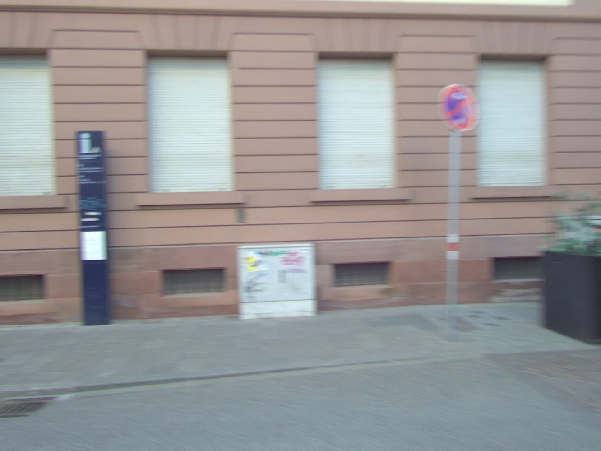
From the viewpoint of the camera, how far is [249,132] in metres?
7.07

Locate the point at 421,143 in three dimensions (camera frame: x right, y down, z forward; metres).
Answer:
(1.98, -1.30, 7.26)

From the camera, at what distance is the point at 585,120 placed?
24.6 ft

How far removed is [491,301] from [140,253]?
564 cm

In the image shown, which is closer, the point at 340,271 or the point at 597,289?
the point at 597,289

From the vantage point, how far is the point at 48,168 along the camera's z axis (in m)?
7.08

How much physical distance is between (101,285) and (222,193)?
2183 millimetres

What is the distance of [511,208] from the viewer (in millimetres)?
7380

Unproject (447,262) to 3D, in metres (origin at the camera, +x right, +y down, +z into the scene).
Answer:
(2.39, 0.57, 7.25)

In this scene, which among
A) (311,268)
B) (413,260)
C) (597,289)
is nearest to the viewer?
(597,289)

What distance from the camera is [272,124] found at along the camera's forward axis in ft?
23.2

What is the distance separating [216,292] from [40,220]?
2.81 metres

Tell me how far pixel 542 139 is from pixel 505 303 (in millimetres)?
2845

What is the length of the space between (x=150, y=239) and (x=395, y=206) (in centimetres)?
390

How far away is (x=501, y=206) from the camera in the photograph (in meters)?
7.38

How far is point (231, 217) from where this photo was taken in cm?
705

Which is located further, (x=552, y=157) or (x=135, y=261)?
(x=552, y=157)

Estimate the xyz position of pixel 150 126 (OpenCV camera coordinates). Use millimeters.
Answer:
(-2364, -1523, 7199)

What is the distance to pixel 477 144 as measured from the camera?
293 inches

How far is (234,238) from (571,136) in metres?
5.86

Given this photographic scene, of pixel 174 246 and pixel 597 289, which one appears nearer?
pixel 597 289

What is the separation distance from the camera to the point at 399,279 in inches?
283

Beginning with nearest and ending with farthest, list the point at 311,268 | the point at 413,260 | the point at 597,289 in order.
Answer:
the point at 597,289, the point at 311,268, the point at 413,260
